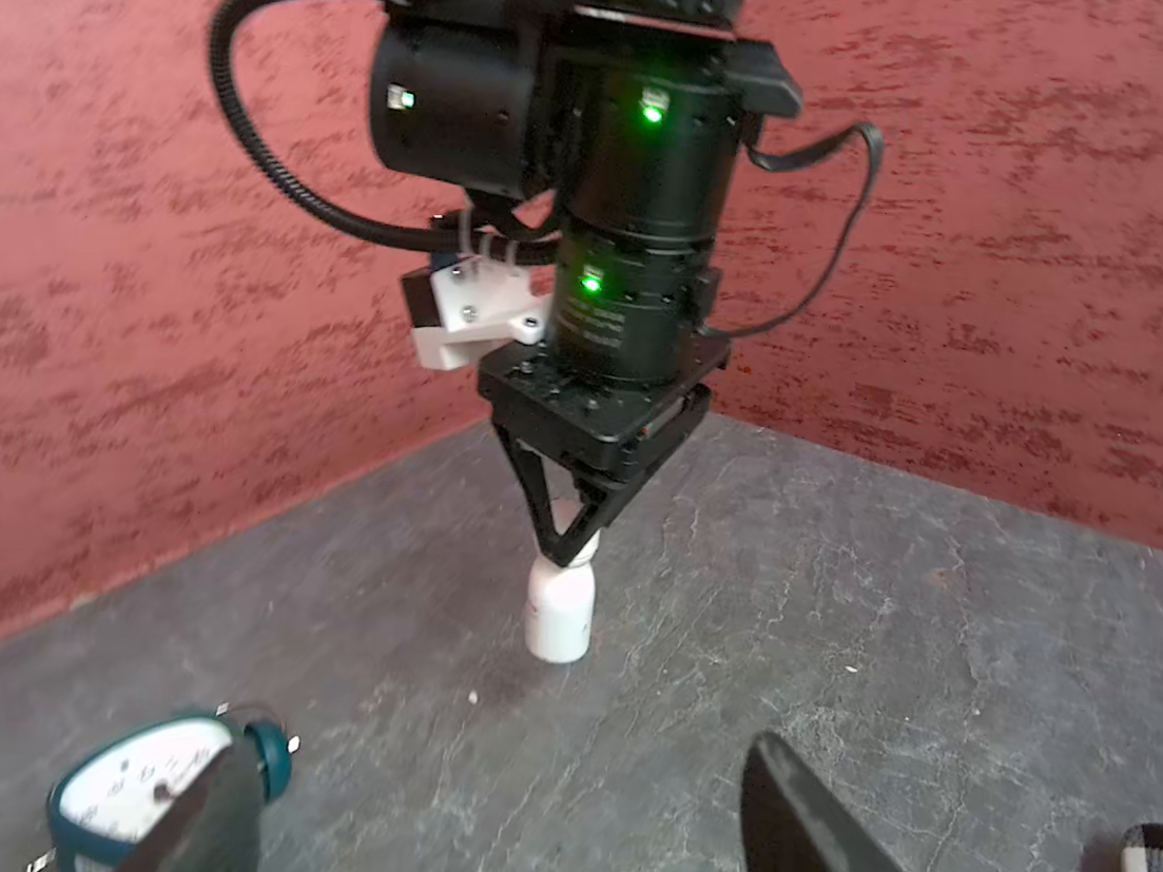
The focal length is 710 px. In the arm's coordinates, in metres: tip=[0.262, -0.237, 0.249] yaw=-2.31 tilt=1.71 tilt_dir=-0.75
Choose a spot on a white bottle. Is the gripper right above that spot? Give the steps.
White bottle: at (559, 583)
Spot straight below the gripper: below the image
Offset right in the image ≈ 0.030 m
Offset up in the image ≈ 0.236 m
Image right, in the arm's axes = (cos(yaw), sin(yaw)) = (cos(-2.31), sin(-2.31)) = (-0.674, -0.739)
Image up, in the arm's axes = (-sin(yaw), cos(yaw)) = (0.739, -0.674)
Move = offset right × image right + offset up × image up = 0.030 × (-0.674, -0.739) + 0.236 × (0.739, -0.674) = (0.154, -0.181) m
Goal = tip + move = (0.262, -0.237) + (0.154, -0.181) = (0.416, -0.418) m
Distance to move = √(0.154² + (-0.181)²) = 0.238 m
Lined up (within 0.02 m)? 0.238 ≥ 0.02, so no
